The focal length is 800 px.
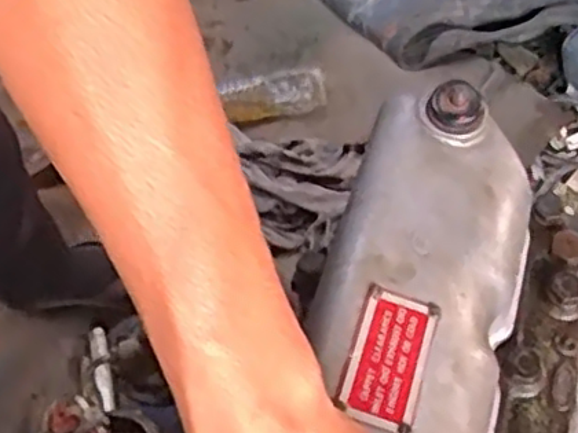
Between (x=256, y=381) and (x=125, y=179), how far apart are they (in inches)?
3.44

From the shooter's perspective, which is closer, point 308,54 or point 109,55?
point 109,55

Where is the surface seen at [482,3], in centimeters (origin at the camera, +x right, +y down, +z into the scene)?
(35.6, -39.3, 141.4)

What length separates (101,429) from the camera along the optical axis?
0.513 m

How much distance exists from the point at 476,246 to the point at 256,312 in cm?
16.3

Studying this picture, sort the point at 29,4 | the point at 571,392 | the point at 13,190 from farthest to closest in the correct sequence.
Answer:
the point at 13,190 → the point at 571,392 → the point at 29,4

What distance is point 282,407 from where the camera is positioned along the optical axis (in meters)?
0.308

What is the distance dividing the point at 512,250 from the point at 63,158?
25.5 centimetres

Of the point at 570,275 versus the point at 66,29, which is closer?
the point at 66,29

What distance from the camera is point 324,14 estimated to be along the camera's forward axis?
1.466 metres

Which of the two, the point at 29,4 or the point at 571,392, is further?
the point at 571,392

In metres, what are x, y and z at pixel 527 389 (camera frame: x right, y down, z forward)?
(0.140, 0.101, 0.466)

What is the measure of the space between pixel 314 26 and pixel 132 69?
1.212 m

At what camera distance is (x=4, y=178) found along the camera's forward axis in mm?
807

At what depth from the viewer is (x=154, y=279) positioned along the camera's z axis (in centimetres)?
29.2

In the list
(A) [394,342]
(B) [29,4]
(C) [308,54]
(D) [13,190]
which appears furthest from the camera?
(C) [308,54]

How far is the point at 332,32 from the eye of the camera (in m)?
1.438

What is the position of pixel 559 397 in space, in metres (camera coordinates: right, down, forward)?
(0.159, 0.107, 0.468)

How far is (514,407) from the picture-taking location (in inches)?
18.33

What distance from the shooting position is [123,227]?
29.2 centimetres

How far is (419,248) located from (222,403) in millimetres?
156

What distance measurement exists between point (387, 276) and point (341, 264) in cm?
2.4

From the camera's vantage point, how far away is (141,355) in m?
0.625
